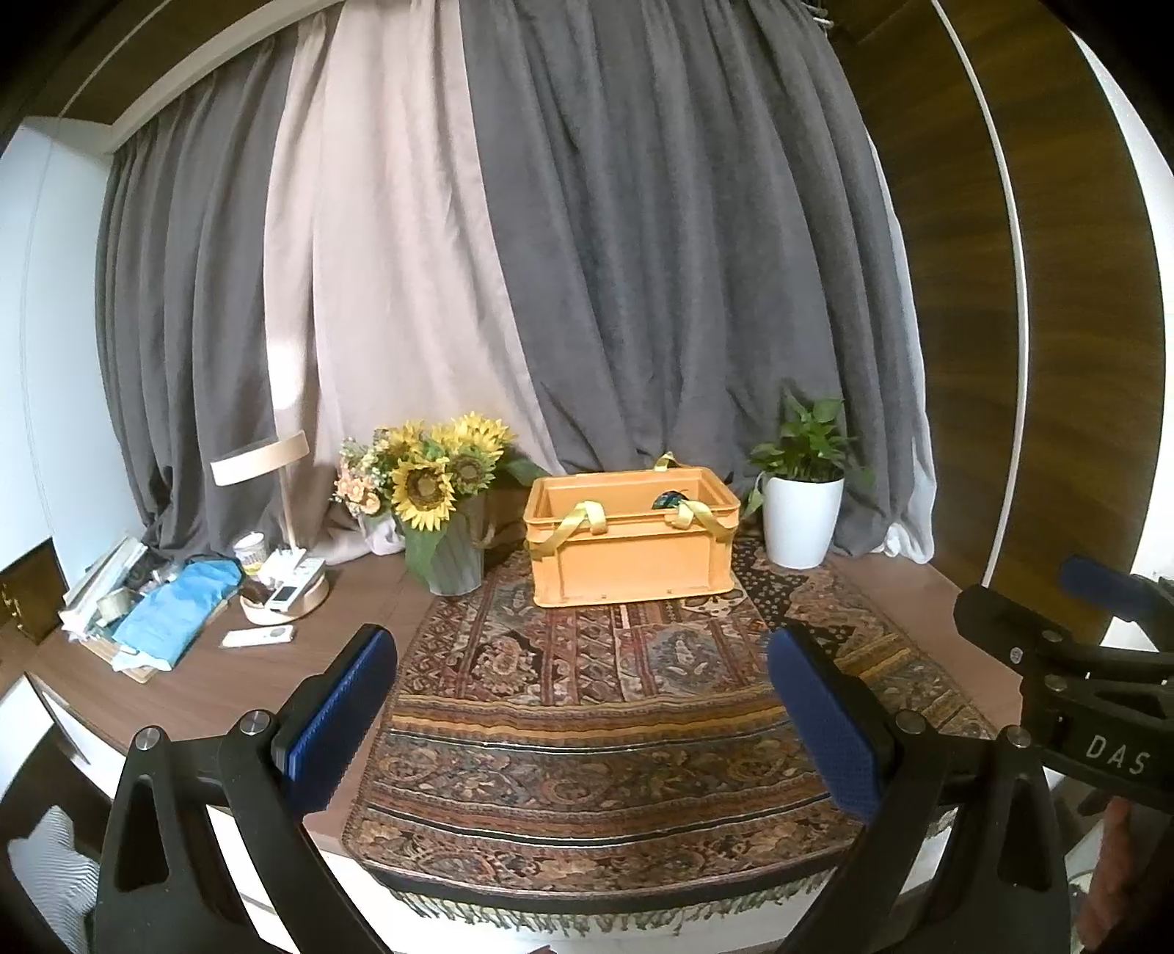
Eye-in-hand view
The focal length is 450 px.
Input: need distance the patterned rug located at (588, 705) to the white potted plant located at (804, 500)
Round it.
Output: 17 inches.
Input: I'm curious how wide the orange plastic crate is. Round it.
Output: 11 inches.
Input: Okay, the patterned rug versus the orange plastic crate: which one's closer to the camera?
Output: The patterned rug.
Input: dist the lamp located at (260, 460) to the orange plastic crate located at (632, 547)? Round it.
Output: 22 inches.
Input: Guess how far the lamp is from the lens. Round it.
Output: 21 inches.
